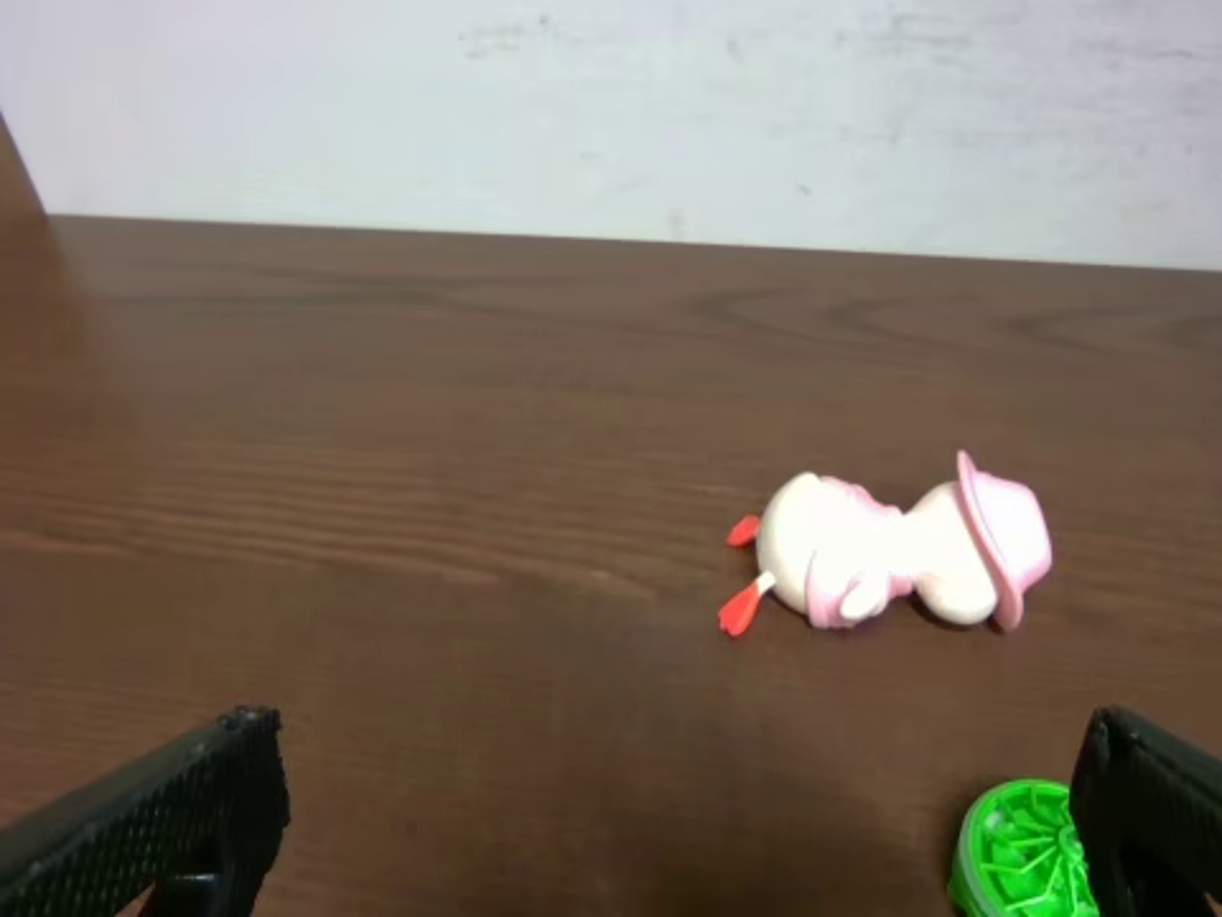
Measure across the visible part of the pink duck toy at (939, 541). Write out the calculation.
True size ≈ 10.5 cm
Edge pixels: (757, 539), (1050, 543)
Size in the image = sqrt((1050 - 757)^2 + (543 - 539)^2) = 293 px
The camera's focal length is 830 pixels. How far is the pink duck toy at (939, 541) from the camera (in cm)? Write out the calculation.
Depth = focal length * true size / size in the image = 830 * 10.5 / 293 = 29.7 cm
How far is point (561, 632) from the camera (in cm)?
31.2
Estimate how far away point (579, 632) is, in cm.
31.2
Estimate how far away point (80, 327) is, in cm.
49.7
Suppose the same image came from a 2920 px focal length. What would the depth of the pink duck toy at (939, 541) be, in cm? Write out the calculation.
Depth = focal length * true size / size in the image = 2920 * 10.5 / 293 = 104.6 cm
